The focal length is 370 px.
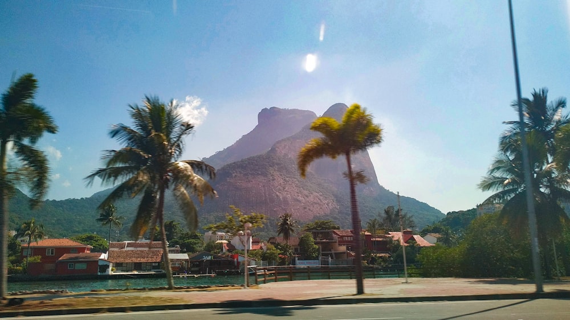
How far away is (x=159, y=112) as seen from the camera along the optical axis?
61.7 feet

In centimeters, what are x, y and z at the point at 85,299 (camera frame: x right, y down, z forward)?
(-659, 462, 1235)

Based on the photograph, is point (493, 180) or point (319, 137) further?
point (493, 180)

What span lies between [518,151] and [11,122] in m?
29.0

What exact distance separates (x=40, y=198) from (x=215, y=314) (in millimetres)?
7045

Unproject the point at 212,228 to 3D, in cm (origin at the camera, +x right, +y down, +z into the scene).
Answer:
(-465, 443, 2414)

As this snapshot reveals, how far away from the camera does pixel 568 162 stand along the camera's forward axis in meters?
21.0

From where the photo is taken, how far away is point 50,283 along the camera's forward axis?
65250 mm

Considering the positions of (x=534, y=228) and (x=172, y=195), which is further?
(x=172, y=195)

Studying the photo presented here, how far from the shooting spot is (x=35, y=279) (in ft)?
224

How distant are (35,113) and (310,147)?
9977 mm

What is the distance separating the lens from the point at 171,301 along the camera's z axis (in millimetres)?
12023

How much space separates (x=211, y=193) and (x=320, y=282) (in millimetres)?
8504

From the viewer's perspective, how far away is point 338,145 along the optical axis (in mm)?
15609

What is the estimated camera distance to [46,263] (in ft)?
239

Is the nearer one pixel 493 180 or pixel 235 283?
pixel 493 180

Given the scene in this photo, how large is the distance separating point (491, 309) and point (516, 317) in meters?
1.50

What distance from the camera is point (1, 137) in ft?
39.8

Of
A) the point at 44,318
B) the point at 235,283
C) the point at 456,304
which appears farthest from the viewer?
the point at 235,283

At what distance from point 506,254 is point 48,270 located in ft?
254

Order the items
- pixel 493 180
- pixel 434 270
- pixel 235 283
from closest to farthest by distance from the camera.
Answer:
pixel 493 180 < pixel 434 270 < pixel 235 283

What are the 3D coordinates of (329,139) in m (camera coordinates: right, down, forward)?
(1.89, -0.88, 15.81)

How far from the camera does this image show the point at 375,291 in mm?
15656
